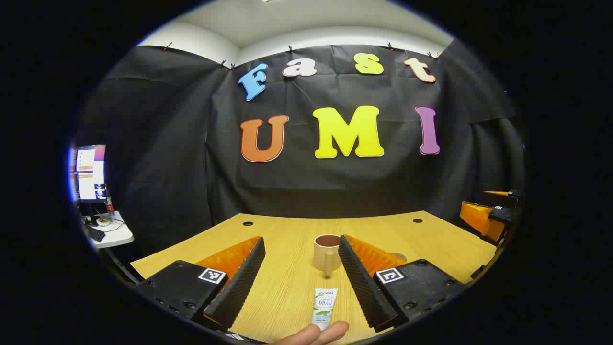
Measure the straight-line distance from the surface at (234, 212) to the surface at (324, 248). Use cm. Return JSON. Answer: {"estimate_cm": 66}
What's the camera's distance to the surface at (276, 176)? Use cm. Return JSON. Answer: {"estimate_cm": 77}
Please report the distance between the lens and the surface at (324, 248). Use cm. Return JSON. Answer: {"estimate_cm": 30}
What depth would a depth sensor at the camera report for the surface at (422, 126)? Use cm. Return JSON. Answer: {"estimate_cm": 59}
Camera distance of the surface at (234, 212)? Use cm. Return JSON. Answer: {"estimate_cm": 79}
